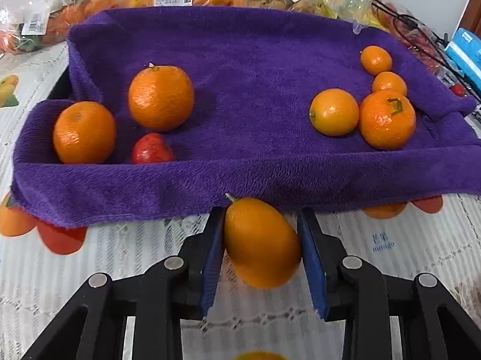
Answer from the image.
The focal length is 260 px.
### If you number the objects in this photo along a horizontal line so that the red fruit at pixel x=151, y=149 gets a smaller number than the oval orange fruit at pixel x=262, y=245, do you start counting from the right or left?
left

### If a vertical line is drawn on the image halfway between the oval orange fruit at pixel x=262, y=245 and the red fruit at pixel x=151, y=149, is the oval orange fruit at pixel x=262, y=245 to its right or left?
right

